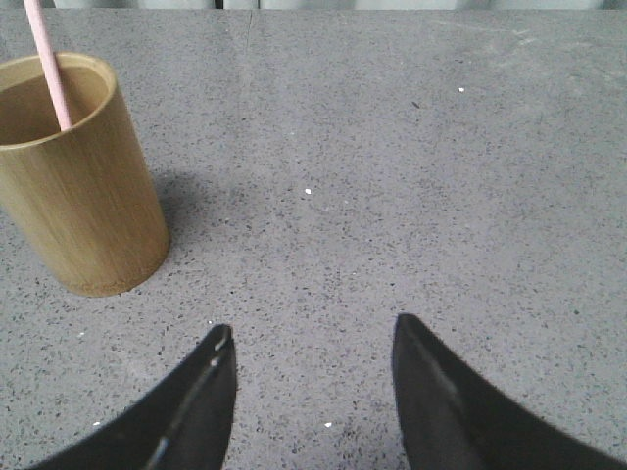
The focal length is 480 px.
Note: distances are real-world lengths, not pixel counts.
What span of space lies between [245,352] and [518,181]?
256 millimetres

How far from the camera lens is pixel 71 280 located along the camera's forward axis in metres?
0.301

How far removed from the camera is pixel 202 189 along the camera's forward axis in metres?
0.382

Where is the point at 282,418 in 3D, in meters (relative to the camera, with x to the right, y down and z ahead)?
(-0.015, 0.107, 0.267)

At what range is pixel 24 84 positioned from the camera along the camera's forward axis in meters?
0.271

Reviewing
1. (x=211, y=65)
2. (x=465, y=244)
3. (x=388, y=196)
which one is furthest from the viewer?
(x=211, y=65)

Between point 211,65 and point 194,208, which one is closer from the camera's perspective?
point 194,208

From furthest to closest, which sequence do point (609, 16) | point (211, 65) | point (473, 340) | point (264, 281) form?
point (609, 16)
point (211, 65)
point (264, 281)
point (473, 340)

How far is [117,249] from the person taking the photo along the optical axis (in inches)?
11.30

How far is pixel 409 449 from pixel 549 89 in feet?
1.531

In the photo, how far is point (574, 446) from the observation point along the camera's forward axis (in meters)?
0.063

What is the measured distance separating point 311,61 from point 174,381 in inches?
18.35

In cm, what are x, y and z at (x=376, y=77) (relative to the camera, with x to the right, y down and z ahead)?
(6.7, -14.7, 48.8)

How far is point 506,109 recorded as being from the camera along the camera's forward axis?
17.94 inches

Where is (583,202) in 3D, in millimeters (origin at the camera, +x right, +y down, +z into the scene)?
(212, -17, 378)

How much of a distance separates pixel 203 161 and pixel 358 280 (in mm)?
170

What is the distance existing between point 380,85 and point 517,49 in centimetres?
16.9

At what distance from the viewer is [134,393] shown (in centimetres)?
27.5

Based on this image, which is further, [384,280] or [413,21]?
[413,21]

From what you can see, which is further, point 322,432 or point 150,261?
point 150,261

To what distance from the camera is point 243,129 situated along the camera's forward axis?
1.415 feet

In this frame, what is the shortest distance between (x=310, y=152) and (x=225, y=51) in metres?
0.184

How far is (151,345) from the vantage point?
29.4cm
